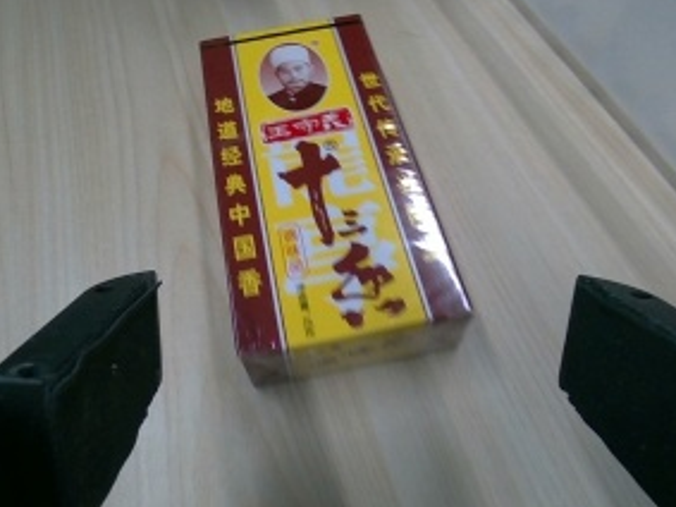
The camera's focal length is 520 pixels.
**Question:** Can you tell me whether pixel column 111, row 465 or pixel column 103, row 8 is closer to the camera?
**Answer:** pixel column 111, row 465

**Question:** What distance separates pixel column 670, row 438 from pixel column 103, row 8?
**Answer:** 0.252 meters

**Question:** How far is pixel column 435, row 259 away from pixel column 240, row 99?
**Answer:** 0.080 meters

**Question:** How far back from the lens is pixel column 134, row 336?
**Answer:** 0.080 meters

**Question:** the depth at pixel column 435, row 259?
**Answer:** 0.134 meters

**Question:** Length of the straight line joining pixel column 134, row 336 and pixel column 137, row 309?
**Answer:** 0.004 meters

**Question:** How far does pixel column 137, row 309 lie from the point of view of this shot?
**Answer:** 0.081 meters

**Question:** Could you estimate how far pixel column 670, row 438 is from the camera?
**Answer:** 0.072 meters

